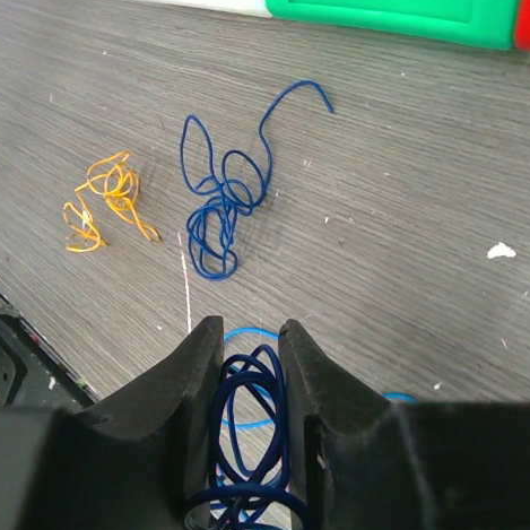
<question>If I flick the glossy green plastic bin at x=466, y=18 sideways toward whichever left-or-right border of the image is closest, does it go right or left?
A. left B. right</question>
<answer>B</answer>
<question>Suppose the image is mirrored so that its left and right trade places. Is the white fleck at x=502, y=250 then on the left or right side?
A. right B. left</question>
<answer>B</answer>
